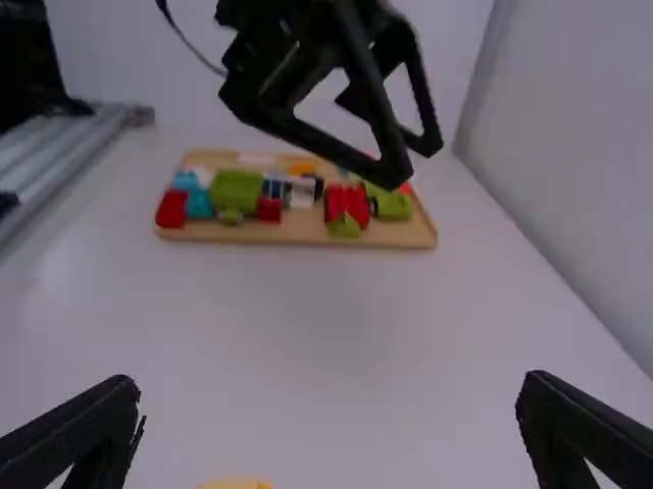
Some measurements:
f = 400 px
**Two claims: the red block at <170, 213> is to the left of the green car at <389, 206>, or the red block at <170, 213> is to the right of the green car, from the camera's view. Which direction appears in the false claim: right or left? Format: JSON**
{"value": "right"}

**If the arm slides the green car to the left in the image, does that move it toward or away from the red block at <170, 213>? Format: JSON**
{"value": "toward"}

